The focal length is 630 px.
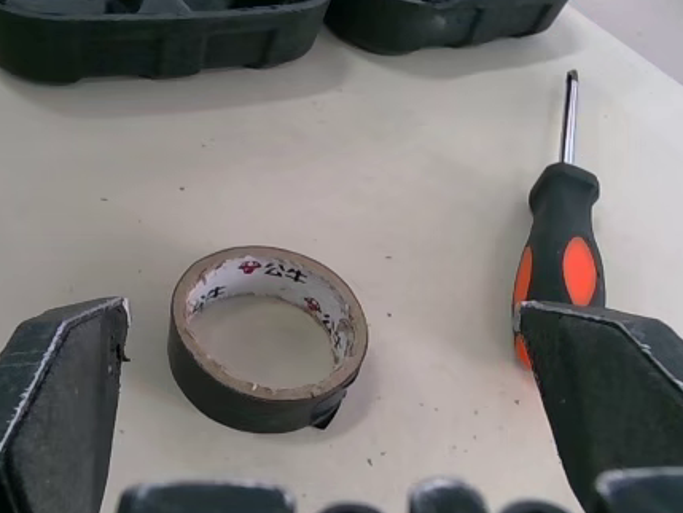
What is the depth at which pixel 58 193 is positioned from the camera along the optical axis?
18.5 centimetres

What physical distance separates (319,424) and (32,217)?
0.101 meters

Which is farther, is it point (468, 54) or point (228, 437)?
point (468, 54)

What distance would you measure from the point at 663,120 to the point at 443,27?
4.68 inches

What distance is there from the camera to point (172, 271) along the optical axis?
0.179 m

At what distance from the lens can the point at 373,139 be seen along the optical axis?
0.813 ft

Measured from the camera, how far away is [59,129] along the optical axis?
7.98 inches

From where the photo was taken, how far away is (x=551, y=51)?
339 millimetres

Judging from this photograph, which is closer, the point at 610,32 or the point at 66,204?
the point at 66,204

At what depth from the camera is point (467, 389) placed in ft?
0.599

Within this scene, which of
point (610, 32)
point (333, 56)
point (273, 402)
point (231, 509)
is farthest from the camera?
point (610, 32)

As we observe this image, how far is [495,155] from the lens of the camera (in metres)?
0.263

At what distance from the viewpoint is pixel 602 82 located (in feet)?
1.090

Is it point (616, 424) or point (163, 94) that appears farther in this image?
point (163, 94)

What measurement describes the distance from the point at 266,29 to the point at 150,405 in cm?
15.0

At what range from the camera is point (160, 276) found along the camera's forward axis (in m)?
0.176

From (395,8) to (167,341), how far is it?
18.1 cm

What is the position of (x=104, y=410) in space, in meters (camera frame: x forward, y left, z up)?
(0.086, 0.034, -0.022)

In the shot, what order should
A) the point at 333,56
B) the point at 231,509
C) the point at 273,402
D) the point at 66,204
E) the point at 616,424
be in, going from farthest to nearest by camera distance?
1. the point at 333,56
2. the point at 66,204
3. the point at 273,402
4. the point at 616,424
5. the point at 231,509

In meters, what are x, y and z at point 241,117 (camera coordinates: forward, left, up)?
(0.233, 0.037, 0.051)

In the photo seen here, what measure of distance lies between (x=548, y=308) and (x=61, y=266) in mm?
129

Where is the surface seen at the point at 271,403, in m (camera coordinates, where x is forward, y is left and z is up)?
(0.146, 0.016, -0.034)

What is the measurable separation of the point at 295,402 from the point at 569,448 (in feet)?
0.236
